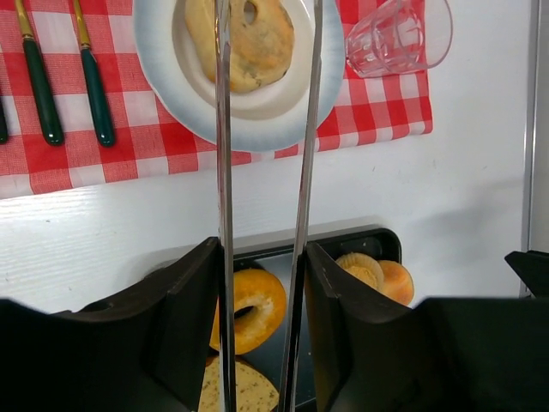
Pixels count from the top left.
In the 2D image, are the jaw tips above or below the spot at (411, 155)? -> In the 2D image, the jaw tips are below the spot at (411, 155).
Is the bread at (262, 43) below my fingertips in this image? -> No.
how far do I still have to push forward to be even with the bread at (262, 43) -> 224 mm ahead.
